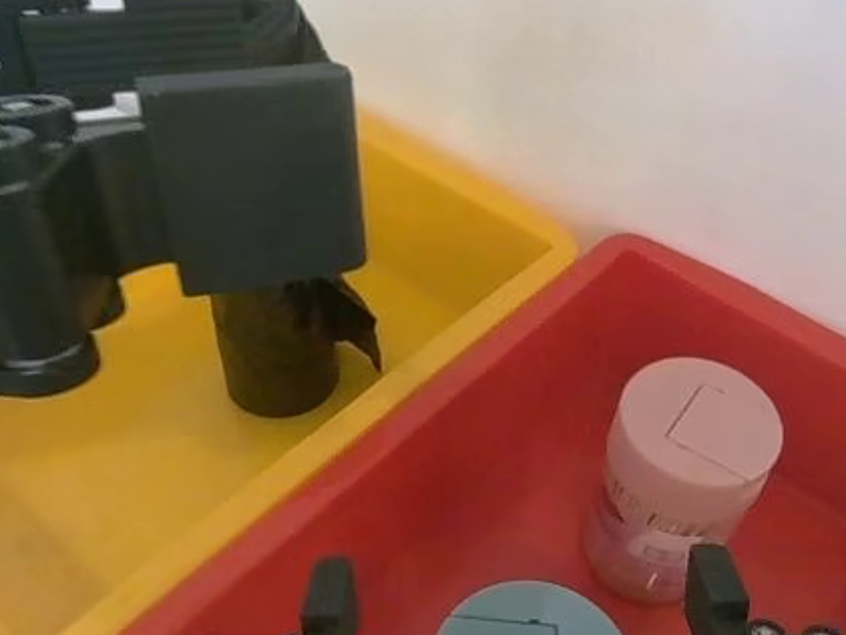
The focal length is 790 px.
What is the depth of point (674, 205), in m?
0.31
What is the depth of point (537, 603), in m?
0.19
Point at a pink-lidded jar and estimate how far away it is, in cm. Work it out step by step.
Location: (688, 455)
Edges: (605, 457), (752, 506)
Size in the image = sqrt((752 - 605)^2 + (506 - 457)^2) = 155 px
True size ≈ 4.6 cm
Depth = focal length * true size / size in the image = 790 * 4.6 / 155 = 23.4 cm
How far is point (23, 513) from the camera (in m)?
0.29
